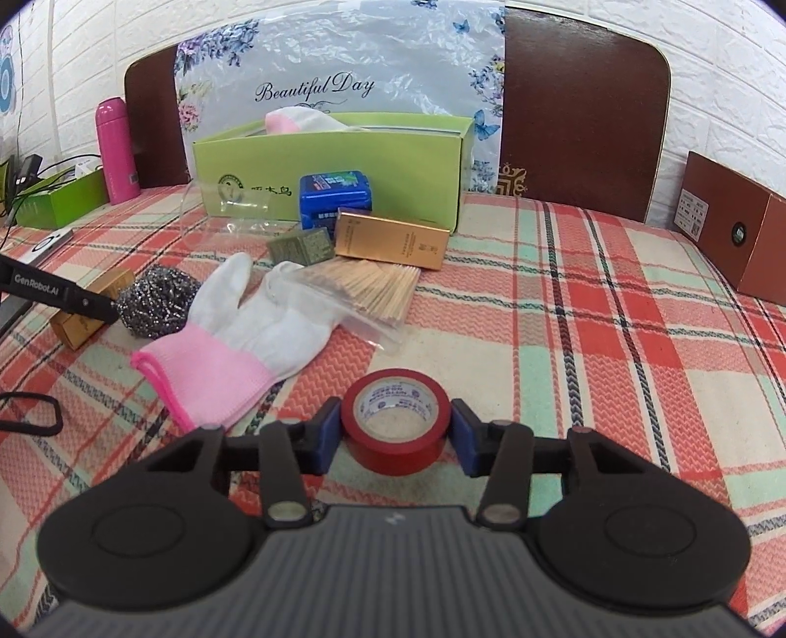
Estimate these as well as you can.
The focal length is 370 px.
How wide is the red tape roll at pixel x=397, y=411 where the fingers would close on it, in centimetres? 3.7 centimetres.
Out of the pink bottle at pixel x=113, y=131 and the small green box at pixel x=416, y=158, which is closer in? The small green box.
